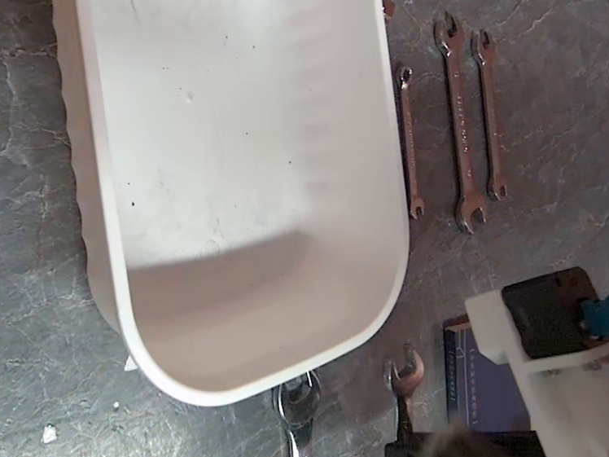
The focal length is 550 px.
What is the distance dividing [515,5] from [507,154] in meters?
0.12

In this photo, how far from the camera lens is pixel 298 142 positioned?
332 mm

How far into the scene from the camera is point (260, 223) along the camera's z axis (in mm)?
320

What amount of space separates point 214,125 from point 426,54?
19.8 centimetres

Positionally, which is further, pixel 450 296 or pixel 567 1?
pixel 567 1

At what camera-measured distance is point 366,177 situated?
1.022 ft

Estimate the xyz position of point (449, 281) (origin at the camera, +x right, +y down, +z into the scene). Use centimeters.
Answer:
(9.8, 3.2, 44.7)

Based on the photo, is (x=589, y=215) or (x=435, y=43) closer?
(x=435, y=43)

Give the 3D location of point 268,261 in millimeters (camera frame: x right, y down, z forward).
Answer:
(-23, 17, 322)

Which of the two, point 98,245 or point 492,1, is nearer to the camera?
point 98,245

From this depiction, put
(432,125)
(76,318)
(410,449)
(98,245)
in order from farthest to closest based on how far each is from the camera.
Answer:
(432,125), (410,449), (76,318), (98,245)

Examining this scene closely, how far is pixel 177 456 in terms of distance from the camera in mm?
293

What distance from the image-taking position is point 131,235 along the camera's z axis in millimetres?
265

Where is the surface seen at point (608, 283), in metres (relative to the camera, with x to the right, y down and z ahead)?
(0.270, 0.041, 0.609)

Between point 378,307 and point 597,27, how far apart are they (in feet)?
1.44

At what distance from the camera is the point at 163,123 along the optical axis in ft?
0.90

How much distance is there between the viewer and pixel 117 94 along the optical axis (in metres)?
0.26

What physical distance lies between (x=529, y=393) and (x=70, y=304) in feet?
0.69

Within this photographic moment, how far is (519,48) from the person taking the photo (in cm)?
50.3

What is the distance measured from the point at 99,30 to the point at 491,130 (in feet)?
1.08

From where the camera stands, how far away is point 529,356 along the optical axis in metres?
0.28

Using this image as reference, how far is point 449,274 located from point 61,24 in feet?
1.08

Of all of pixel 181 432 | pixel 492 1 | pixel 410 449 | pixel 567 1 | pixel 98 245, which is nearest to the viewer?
pixel 98 245
